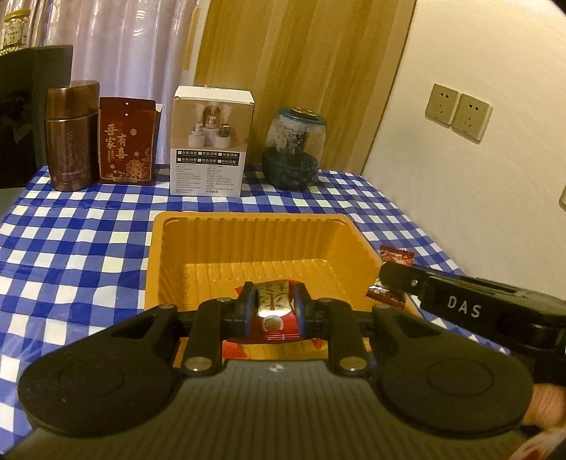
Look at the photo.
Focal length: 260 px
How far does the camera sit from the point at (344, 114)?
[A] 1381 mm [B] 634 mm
B
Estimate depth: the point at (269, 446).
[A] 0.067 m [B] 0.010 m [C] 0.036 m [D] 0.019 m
C
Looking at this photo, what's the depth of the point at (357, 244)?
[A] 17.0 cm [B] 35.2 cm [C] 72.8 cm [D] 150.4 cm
B
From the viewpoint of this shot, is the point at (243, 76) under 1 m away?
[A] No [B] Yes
B
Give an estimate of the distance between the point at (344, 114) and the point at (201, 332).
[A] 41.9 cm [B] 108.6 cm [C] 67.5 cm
C
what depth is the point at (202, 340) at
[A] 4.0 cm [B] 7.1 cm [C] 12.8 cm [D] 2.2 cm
B
